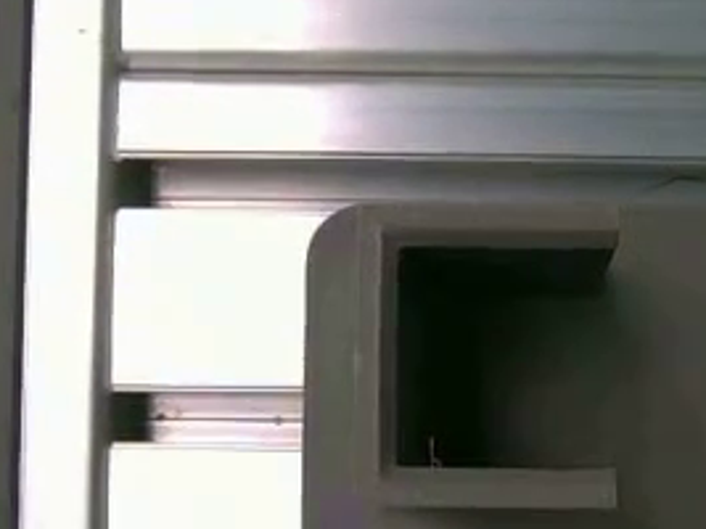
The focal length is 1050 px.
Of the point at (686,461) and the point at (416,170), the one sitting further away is the point at (416,170).
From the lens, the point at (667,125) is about 7 inches away.
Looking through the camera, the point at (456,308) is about 7 inches away.
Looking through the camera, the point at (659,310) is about 7 inches away.
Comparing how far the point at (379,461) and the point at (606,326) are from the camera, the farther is the point at (606,326).
